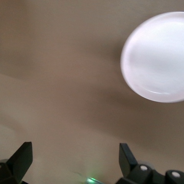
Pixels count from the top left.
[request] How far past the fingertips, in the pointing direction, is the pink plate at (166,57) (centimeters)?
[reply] 16.5 centimeters
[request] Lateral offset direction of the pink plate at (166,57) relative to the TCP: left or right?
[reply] right
